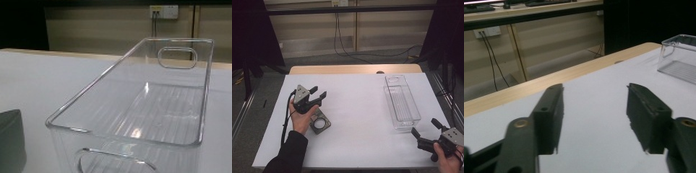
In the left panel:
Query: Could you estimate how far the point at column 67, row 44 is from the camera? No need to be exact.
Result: It's roughly 1.84 metres from the lens.
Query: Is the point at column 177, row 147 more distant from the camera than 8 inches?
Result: No
